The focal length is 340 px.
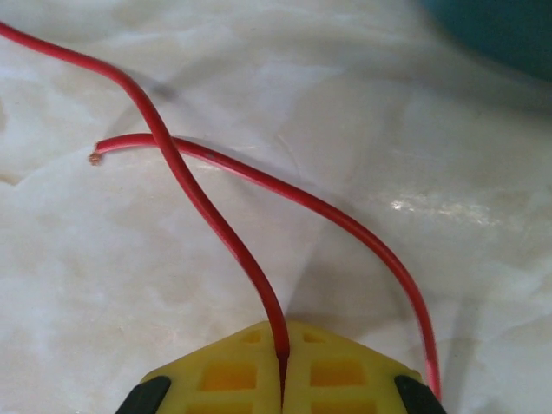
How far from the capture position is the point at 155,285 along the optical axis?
0.314 feet

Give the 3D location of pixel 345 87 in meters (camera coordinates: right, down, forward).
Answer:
(0.017, -0.030, 0.084)

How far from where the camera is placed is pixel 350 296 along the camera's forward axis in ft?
0.299

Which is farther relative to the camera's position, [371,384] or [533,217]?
[533,217]

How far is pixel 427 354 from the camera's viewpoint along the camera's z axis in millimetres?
89

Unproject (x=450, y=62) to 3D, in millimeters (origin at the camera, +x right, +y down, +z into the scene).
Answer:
(42, -35, 81)

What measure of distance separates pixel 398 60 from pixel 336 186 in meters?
0.034

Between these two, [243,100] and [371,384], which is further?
[243,100]

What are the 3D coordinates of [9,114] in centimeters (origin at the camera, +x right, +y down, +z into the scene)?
(-7.3, -2.5, 9.3)

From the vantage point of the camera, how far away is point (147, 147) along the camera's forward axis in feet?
0.297

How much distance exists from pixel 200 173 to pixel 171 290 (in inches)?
1.34

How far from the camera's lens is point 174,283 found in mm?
95

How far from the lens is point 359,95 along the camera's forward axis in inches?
3.32

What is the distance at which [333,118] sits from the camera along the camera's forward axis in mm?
86

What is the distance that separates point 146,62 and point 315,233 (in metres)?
0.062

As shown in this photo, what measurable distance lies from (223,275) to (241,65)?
0.055m

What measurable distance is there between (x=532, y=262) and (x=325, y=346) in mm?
58

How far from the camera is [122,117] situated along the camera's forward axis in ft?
0.296

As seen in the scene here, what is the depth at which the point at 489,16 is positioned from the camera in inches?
3.10
